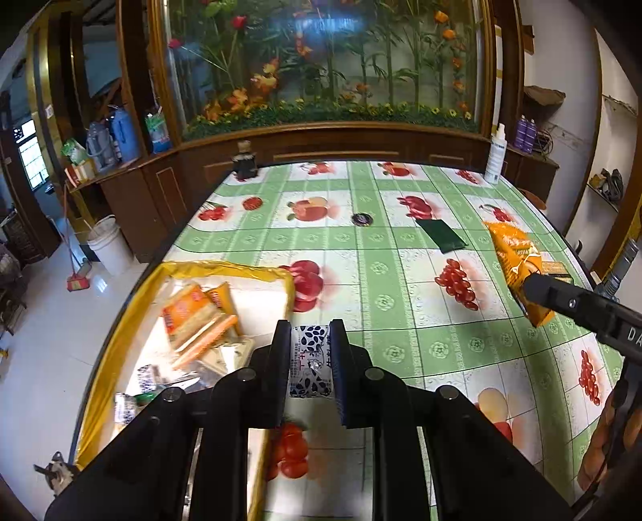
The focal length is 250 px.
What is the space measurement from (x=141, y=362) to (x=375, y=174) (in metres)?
0.584

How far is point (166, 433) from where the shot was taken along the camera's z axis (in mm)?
46

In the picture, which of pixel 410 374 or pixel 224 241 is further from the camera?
pixel 224 241

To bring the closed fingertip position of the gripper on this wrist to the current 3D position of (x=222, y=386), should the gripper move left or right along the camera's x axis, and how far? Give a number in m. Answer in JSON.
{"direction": "left", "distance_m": 0.028}

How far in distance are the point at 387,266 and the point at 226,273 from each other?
0.210 metres

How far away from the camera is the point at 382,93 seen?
1.037m

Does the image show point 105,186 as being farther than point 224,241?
Yes

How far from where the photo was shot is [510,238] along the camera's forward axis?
137 millimetres

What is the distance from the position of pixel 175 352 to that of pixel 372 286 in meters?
0.233

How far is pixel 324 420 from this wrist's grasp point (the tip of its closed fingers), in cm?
12.1

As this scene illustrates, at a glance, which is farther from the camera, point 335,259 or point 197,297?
point 335,259

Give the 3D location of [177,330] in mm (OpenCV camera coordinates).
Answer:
(-117, 60, 191)

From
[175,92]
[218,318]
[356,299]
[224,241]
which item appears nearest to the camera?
[218,318]

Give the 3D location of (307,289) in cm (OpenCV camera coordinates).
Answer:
(-0.2, 3.2, 30.7)

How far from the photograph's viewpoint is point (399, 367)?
21.9 centimetres

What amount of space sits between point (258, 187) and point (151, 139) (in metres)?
1.162

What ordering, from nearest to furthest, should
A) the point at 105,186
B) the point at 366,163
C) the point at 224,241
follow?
1. the point at 224,241
2. the point at 366,163
3. the point at 105,186

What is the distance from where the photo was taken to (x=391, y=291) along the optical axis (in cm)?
29.1

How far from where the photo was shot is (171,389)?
0.212 feet

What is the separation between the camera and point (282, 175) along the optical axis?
0.579 m

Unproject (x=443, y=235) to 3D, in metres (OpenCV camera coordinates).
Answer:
(0.217, -0.044, 0.355)

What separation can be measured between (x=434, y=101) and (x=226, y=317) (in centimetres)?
147.4

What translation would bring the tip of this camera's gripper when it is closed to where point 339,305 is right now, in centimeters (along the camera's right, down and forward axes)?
(3.5, 1.5, 15.3)

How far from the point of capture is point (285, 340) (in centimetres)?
10.2

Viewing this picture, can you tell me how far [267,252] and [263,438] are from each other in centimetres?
26.2

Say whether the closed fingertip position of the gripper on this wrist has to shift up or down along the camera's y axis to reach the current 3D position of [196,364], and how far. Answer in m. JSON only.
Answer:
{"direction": "down", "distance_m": 0.055}

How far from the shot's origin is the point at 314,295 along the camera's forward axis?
0.976 ft
